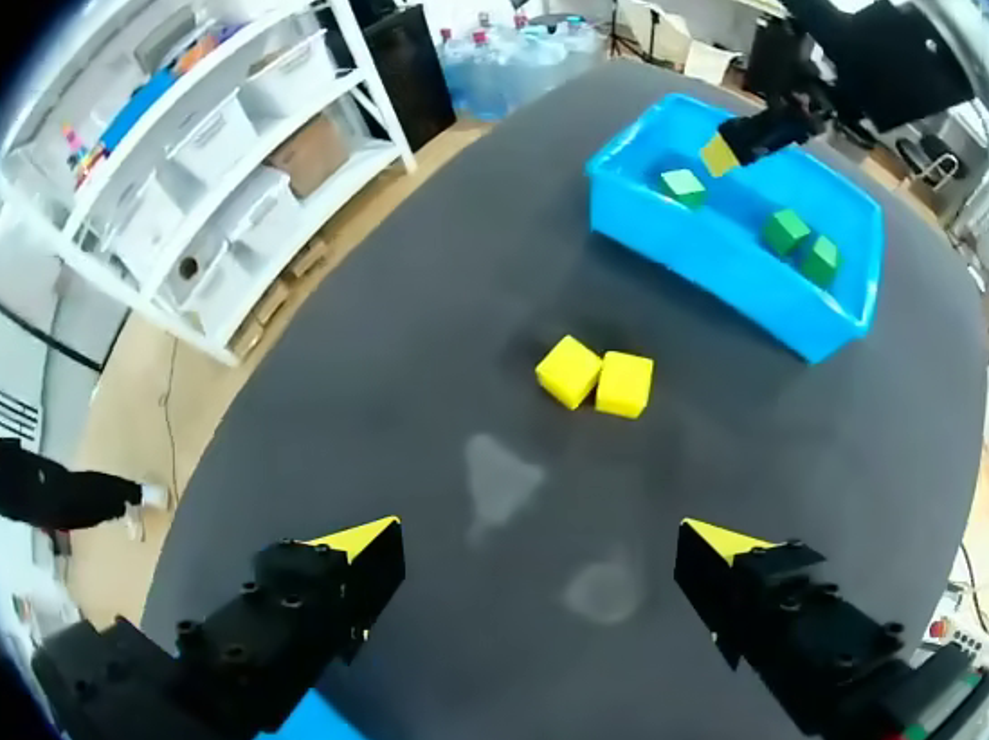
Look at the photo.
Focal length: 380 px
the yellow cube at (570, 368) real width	36 mm
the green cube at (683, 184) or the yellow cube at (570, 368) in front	The yellow cube
